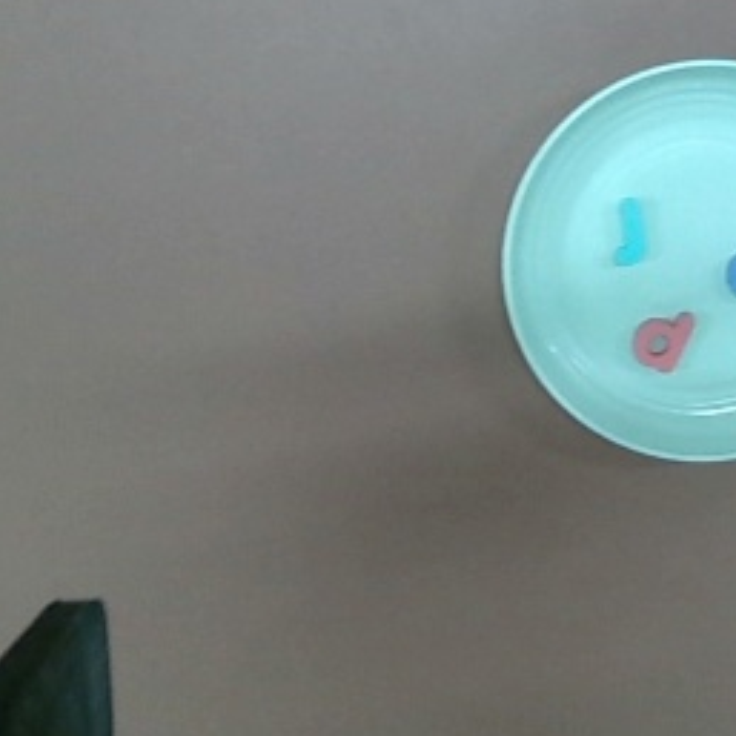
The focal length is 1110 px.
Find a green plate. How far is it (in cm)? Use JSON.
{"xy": [708, 221], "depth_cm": 55.6}
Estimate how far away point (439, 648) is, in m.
0.58
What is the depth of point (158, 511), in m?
0.57
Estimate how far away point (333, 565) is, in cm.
57.7
